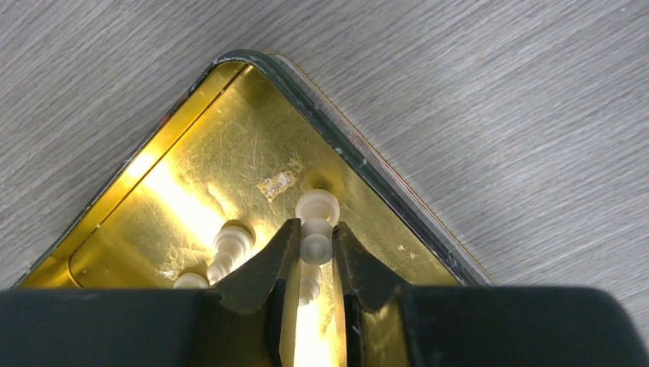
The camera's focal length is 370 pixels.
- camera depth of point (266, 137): 6.8 inches
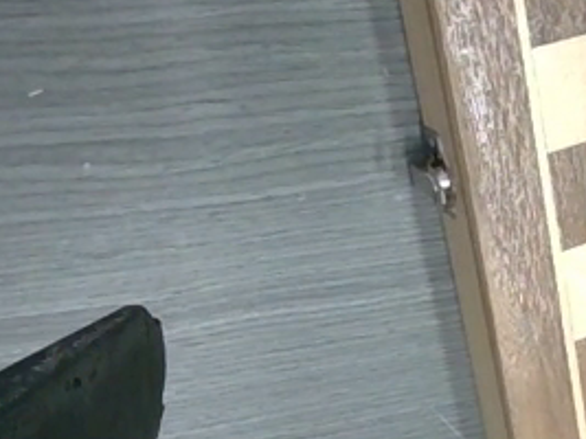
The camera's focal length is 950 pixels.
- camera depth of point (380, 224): 11.1 inches
